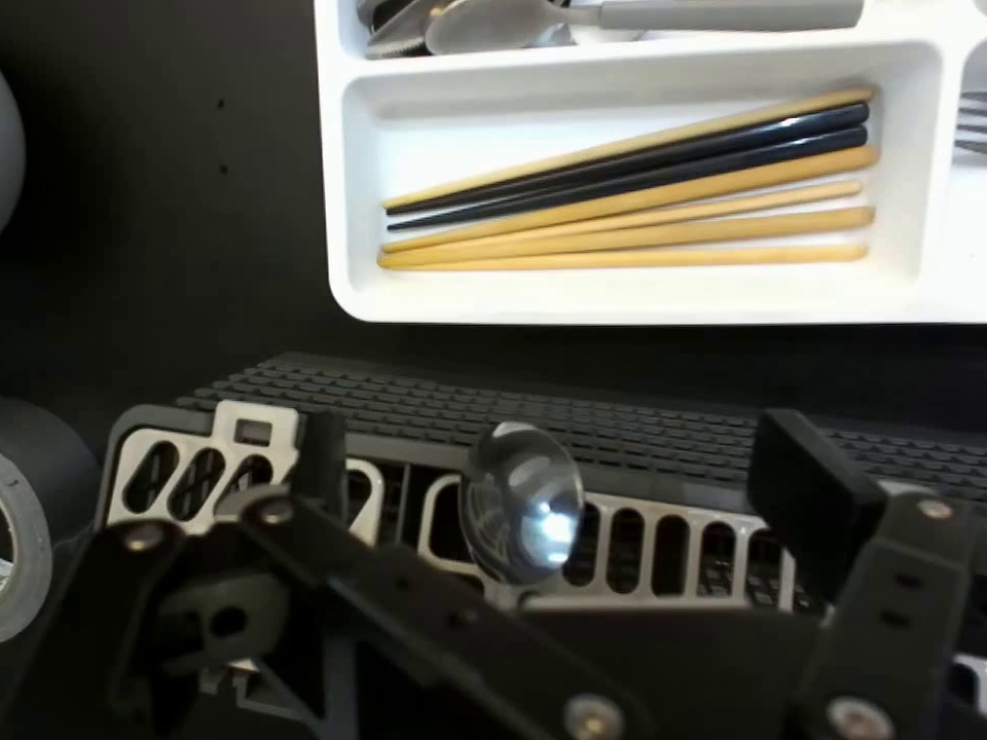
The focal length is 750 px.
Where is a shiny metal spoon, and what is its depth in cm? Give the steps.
Pixel: (519, 502)
Edges: (504, 583), (535, 428)
Span in the image = sqrt((535 - 504)^2 + (583 - 428)^2) = 158 px
Real span: about 3.8 cm
Distance from the camera = focal length * real span / span in the image = 750 * 3.8 / 158 = 18.0 cm
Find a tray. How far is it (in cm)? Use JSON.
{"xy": [433, 119], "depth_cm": 32.6}
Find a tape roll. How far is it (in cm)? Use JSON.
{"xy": [3, 453], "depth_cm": 35.9}
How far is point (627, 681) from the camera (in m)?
0.08
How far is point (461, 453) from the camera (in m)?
0.23
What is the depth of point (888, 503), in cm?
11.9
